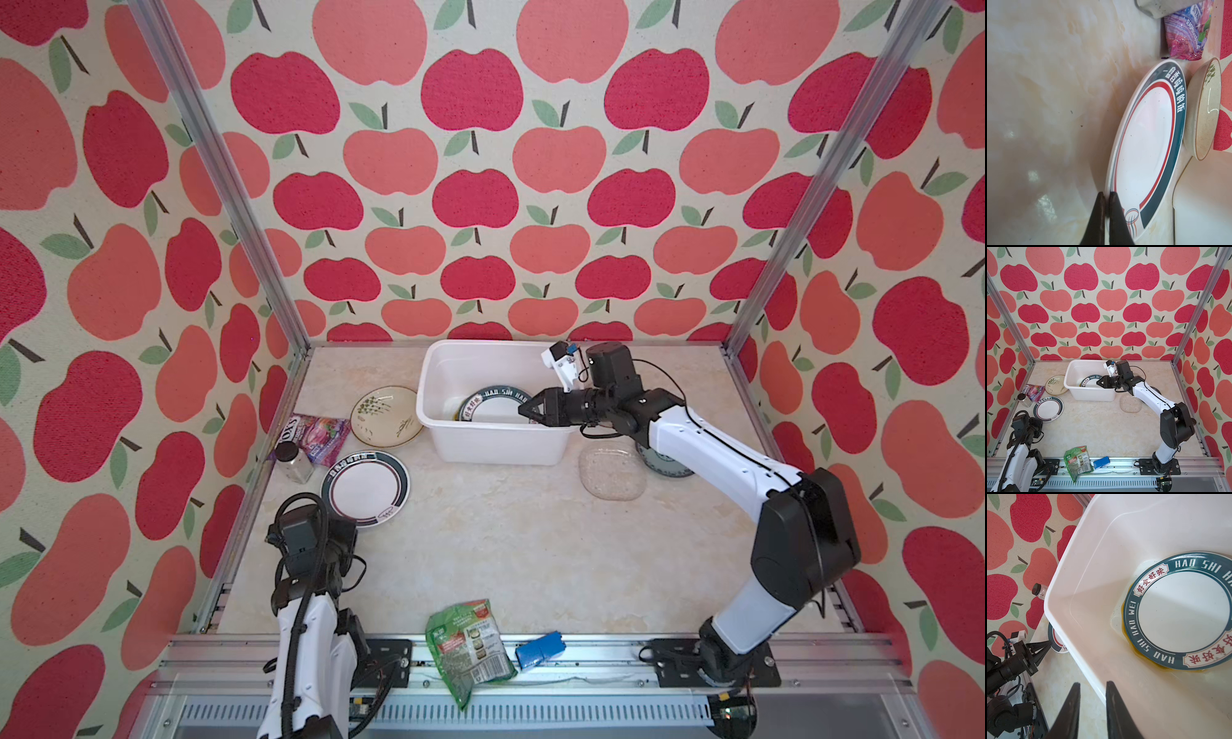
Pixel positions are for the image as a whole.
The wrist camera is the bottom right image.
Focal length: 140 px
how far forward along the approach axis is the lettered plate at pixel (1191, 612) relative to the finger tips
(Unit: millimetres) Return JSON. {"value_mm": 132}
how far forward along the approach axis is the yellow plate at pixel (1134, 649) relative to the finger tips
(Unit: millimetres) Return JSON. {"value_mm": 142}
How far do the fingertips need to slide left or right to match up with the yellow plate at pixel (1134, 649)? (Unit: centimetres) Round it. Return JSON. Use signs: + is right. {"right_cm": 8}
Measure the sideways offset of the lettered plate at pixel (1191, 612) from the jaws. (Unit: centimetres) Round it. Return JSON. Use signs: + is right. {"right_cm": 16}
